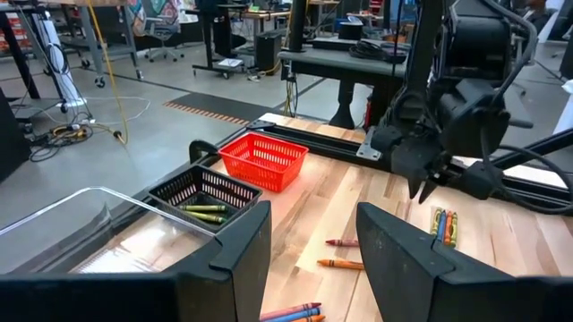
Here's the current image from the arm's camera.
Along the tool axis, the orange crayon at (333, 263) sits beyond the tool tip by 24.3cm.
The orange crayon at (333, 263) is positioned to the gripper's right.
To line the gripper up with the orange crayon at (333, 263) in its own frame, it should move 5.2cm right and 21.9cm down.
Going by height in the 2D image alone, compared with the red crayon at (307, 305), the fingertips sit higher.
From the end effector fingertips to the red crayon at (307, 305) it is 28.9cm.
